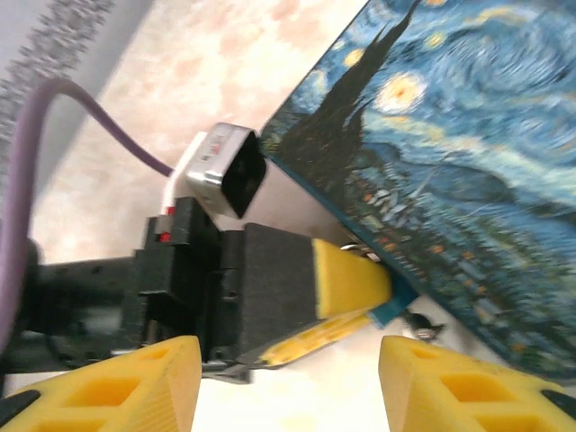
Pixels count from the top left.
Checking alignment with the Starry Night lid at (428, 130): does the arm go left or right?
Right

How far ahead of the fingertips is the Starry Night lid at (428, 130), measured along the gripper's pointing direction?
76 mm

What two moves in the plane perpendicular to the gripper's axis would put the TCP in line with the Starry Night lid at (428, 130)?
57 mm to the right, 43 mm up

